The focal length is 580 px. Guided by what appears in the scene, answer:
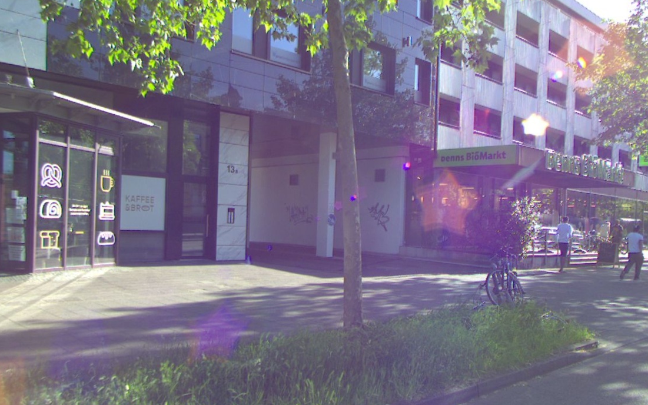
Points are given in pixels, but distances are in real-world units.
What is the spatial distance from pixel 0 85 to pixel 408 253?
50.9ft

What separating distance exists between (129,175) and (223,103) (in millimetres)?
3463

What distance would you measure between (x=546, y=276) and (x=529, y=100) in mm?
18595

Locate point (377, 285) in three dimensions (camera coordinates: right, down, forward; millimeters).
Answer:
(1132, 1723, 12532)

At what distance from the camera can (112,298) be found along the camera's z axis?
367 inches

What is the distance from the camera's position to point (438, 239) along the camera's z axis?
22.0 m

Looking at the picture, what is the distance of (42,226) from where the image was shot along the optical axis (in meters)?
12.5

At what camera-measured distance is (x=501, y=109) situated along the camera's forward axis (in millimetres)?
33266

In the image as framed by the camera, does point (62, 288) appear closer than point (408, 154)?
Yes

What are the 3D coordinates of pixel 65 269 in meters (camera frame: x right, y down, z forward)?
(-5.41, 1.34, 11.89)

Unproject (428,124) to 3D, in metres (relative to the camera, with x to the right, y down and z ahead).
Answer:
(3.87, -2.78, 22.16)

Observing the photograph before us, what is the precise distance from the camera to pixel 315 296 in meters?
10.6

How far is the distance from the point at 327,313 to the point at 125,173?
836cm

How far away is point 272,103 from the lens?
16.7 metres

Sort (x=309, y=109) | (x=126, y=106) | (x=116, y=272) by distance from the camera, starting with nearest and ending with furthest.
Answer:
(x=116, y=272), (x=126, y=106), (x=309, y=109)

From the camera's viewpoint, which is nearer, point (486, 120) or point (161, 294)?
point (161, 294)

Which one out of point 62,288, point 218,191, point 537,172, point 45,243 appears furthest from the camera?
point 537,172

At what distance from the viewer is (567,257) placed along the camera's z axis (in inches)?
882

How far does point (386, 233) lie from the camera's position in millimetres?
23564

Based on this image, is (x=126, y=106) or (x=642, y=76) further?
(x=642, y=76)

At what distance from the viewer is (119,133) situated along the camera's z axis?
15.9 metres

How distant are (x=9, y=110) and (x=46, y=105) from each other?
87cm

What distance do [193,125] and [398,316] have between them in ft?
34.9
